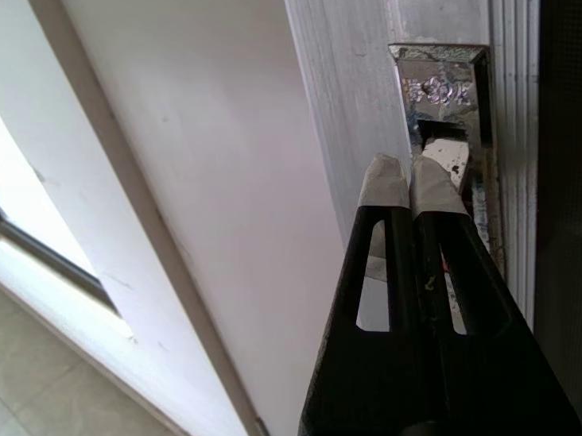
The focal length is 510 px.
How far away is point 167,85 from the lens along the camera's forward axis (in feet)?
2.086

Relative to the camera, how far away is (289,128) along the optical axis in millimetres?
528

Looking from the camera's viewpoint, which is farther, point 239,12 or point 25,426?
point 25,426

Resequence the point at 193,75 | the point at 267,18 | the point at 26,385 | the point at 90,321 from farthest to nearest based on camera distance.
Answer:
the point at 26,385 > the point at 90,321 > the point at 193,75 > the point at 267,18

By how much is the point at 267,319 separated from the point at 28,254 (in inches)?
56.66

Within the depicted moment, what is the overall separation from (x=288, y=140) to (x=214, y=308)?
1.705ft

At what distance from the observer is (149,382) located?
5.324 ft

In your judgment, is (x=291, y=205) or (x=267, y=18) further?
(x=291, y=205)

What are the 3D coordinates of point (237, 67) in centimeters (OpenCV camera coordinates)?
(-5.2, -15.2, 52.7)

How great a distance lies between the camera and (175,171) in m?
0.758

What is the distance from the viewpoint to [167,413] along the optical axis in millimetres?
1752

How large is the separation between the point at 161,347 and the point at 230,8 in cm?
94.6

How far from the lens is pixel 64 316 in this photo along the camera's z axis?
6.601ft

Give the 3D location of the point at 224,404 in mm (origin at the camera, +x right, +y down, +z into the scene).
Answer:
(-141, 415, 1194)

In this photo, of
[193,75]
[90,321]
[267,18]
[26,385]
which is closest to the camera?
[267,18]

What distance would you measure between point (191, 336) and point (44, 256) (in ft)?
3.455

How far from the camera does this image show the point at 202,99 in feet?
1.981

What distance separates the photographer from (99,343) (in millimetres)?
1817

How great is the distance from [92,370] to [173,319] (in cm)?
128.4

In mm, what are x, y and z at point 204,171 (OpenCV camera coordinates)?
(-110, -62, 697)

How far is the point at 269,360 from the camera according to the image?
3.095 ft

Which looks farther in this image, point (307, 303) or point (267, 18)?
point (307, 303)

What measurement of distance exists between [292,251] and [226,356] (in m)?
0.504
